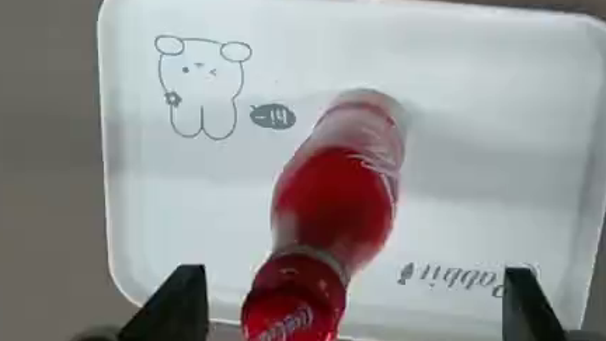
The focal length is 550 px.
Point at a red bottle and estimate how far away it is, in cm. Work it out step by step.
Position in the image: (335, 188)
Edge pixels: (273, 211), (385, 242)
Size in pixels = √((385 - 273)² + (242 - 211)²) = 116 px
Real size ≈ 4.5 cm
Depth = focal length · real size / size in pixels = 550 · 4.5 / 116 = 21.3 cm
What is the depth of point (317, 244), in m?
0.172
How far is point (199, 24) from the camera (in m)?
0.323
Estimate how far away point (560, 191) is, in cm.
32.8
